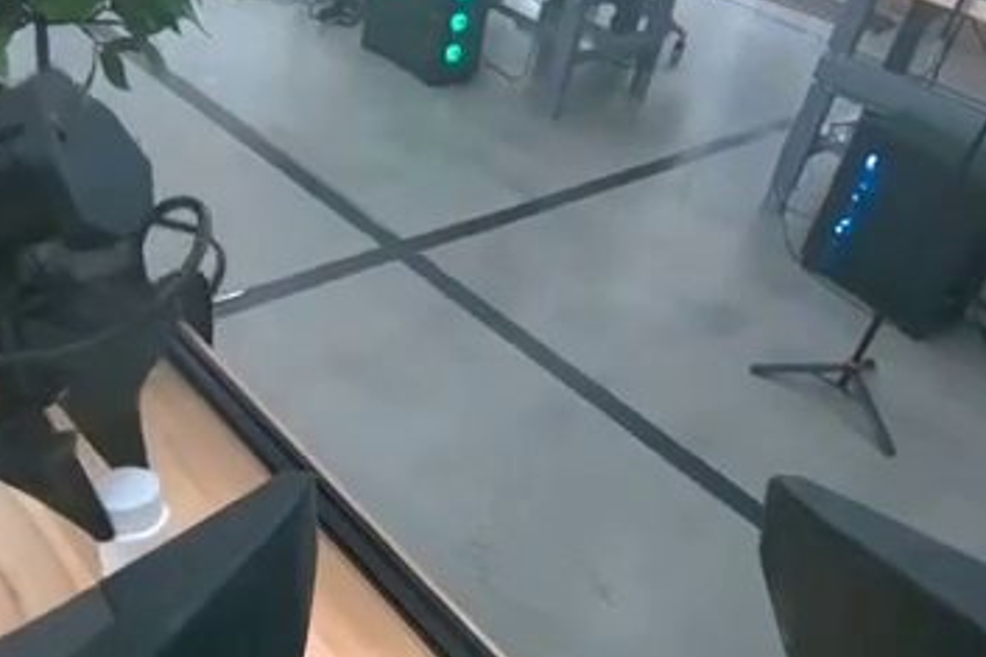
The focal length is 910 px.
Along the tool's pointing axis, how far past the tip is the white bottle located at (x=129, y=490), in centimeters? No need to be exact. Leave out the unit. 34
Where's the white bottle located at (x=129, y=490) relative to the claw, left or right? left
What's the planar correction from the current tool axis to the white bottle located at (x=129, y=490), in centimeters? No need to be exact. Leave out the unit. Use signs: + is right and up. (-18, -17)
